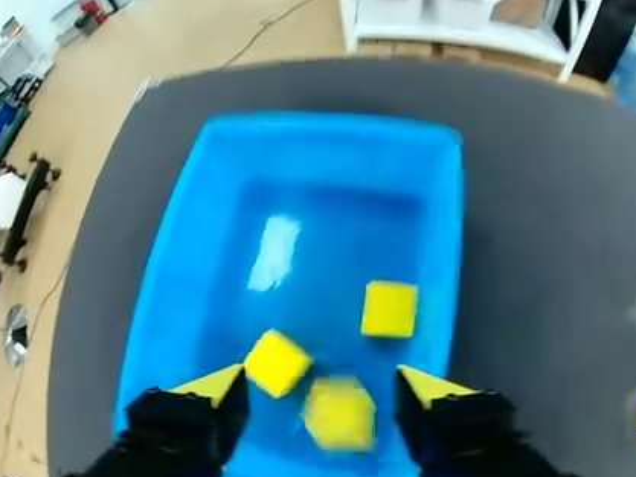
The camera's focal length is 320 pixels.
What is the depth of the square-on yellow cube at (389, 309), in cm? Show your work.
True size ≈ 3.4 cm
Endpoints: (387, 337), (392, 282)
Size in pixels = √((392 − 387)² + (337 − 282)²) = 55 px
Depth = focal length × true size / size in pixels = 320 × 3.4 / 55 = 19.8 cm
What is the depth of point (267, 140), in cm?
21.2
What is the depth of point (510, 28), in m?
1.05
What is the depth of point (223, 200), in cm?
23.5
